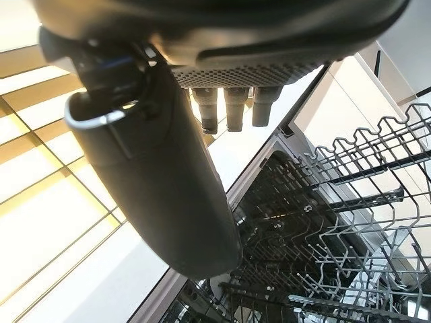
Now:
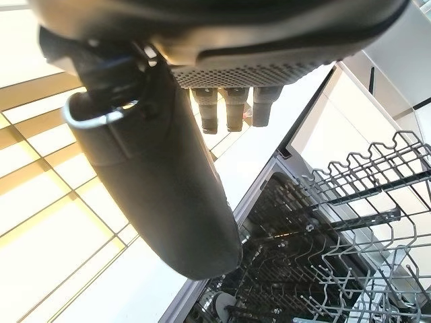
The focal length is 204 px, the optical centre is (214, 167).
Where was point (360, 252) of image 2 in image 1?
[360, 232]
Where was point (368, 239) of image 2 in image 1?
[367, 219]
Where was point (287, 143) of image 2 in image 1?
[290, 121]
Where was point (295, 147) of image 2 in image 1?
[298, 124]
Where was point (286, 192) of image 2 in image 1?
[286, 171]
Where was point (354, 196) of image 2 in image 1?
[358, 175]
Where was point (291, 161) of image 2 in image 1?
[292, 139]
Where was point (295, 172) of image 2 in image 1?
[296, 151]
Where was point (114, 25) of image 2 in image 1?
on the gripper
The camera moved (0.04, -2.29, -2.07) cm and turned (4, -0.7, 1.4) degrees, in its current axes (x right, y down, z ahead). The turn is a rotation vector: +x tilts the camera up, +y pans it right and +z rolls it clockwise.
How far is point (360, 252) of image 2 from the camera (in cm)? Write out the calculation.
Match in image 1: (360, 232)
Lens distortion: small
With the camera's turn undone = (360, 232) rotated by (-4, 0.7, -1.4) degrees = (369, 245)
Disparity in x = 369 - 360 = 9 px, too small to triangulate
Estimated depth: about 46.5 cm
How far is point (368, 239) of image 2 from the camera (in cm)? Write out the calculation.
Match in image 1: (367, 219)
Lens distortion: small
With the camera's turn undone = (367, 219) rotated by (-4, 0.7, -1.4) degrees = (376, 231)
Disparity in x = 376 - 368 = 8 px, too small to triangulate
Estimated depth: about 47.0 cm
